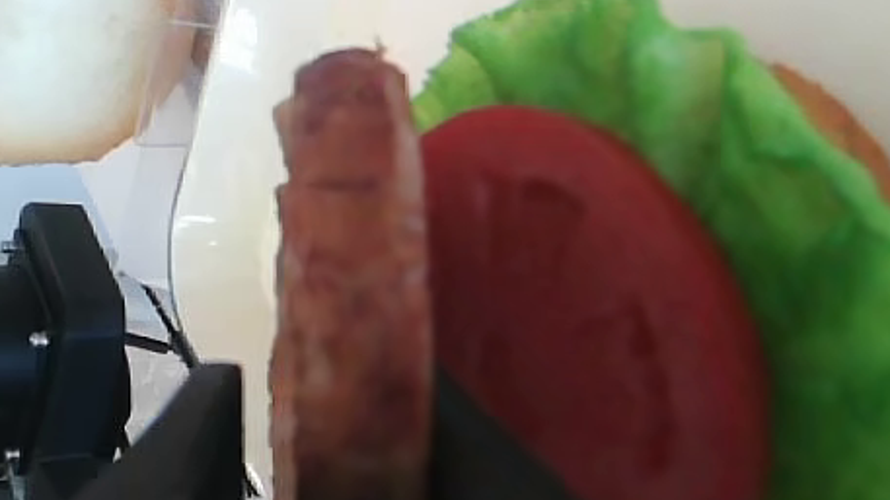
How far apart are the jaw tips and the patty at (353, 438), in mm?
24
